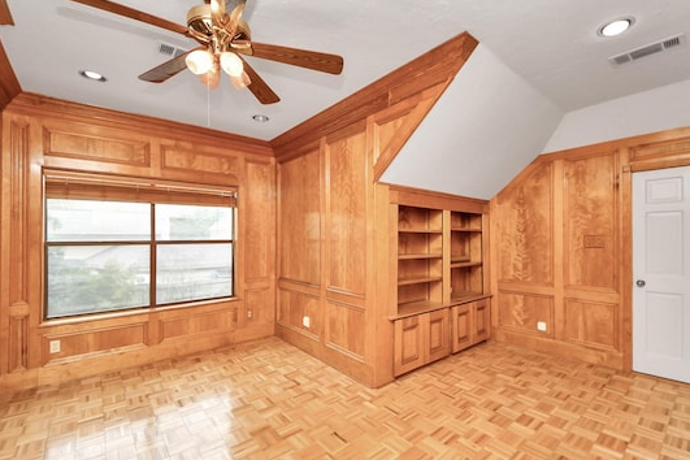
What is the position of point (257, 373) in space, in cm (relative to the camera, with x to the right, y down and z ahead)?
(-89, 149, 335)

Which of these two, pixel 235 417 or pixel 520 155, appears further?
pixel 520 155

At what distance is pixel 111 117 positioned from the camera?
3.58 metres

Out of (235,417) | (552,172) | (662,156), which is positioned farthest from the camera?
(552,172)

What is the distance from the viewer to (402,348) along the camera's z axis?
3.16 m

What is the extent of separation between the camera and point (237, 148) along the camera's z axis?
4.41m

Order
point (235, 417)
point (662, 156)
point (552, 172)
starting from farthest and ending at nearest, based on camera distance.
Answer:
point (552, 172) → point (662, 156) → point (235, 417)

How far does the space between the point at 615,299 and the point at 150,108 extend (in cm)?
528

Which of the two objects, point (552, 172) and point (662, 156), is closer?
point (662, 156)

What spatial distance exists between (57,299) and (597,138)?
5.90 m

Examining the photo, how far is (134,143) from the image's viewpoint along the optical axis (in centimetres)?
376

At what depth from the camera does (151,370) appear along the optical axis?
347cm

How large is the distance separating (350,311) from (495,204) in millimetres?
2494

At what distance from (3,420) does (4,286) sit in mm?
1207

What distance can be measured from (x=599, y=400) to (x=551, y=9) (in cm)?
303

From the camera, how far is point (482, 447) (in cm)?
208

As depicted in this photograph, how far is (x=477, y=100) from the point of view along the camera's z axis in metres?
2.75

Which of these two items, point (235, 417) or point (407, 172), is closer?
point (235, 417)

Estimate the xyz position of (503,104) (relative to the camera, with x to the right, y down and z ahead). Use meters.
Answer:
(1.47, -1.16, 2.95)

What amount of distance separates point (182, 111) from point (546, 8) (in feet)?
11.0

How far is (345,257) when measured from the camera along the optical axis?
11.3 ft

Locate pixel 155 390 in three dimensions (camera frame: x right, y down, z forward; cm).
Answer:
(-174, 148, 303)

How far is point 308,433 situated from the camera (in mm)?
2301
